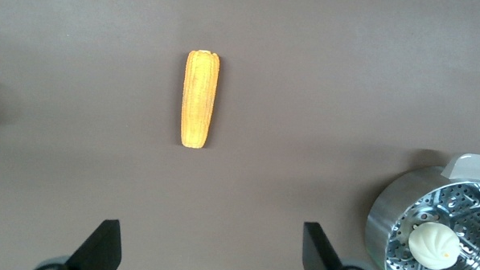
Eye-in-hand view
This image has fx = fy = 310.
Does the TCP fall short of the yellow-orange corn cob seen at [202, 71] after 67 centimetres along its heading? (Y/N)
N
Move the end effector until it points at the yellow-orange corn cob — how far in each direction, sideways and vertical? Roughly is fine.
left 4 centimetres, then up 9 centimetres
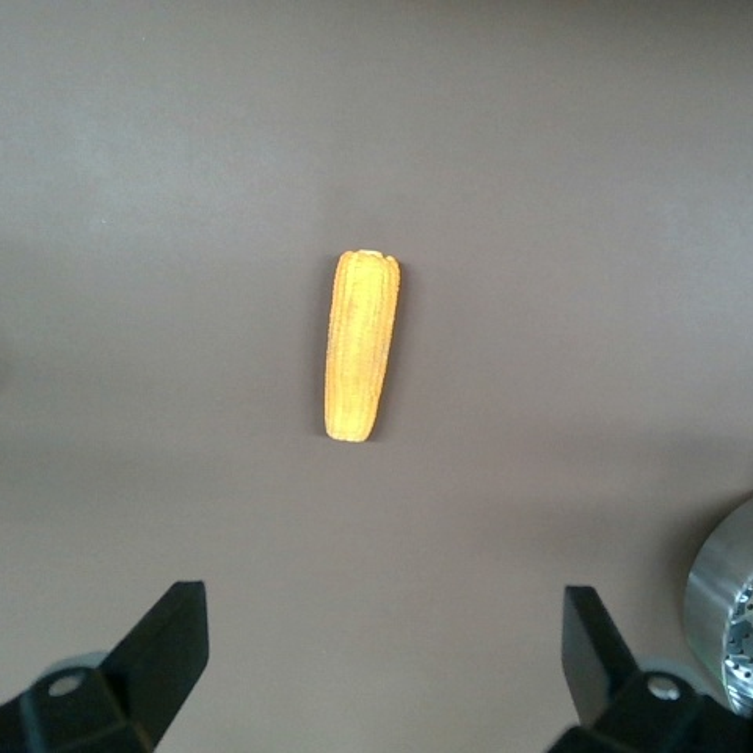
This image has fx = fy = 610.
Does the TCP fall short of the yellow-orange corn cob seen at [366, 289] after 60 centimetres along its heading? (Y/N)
N
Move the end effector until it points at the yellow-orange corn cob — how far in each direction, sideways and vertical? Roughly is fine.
left 4 centimetres, then up 9 centimetres
